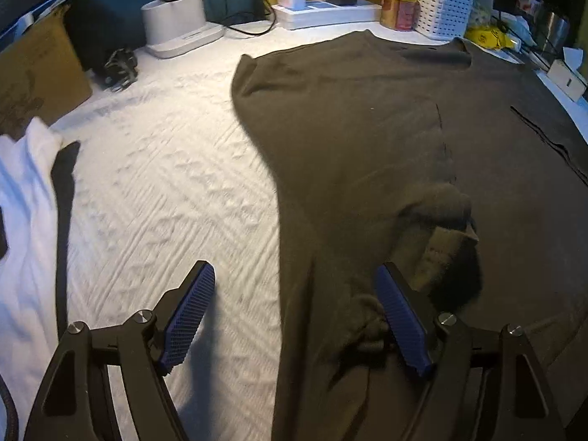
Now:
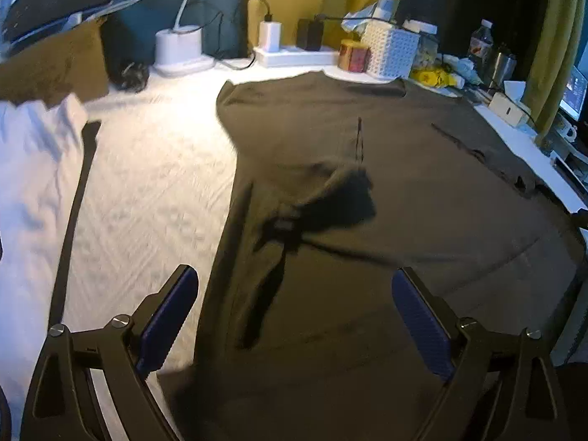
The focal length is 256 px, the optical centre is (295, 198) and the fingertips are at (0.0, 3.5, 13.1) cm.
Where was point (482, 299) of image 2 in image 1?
[566, 359]
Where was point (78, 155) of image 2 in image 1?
[48, 211]
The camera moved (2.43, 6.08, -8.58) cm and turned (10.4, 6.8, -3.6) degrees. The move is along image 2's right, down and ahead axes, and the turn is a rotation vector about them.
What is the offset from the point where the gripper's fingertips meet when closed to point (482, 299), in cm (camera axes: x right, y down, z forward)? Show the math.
Match in image 1: (566, 359)
Lens distortion: too large to triangulate
Depth by eye ≈ 14.6 cm
Right of the camera ≈ 14.3 cm
Down from the camera ≈ 7.7 cm
From the fingertips = (right, down, depth) - fingertips = (14.3, 7.7, 14.6) - (0.0, 3.5, 13.1) = (14.3, 4.2, 1.5) cm
Would the fingertips close on that exact spot? no
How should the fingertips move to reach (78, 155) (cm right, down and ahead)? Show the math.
Match in image 1: (48, 211)
Lens distortion: too large to triangulate
Depth by eye ≈ 18.0 cm
Right of the camera ≈ -21.4 cm
Down from the camera ≈ -4.3 cm
From the fingertips = (right, down, depth) - fingertips = (-21.4, -4.3, 18.0) - (0.0, 3.5, 13.1) = (-21.4, -7.8, 4.9) cm
Would the fingertips close on that exact spot? no
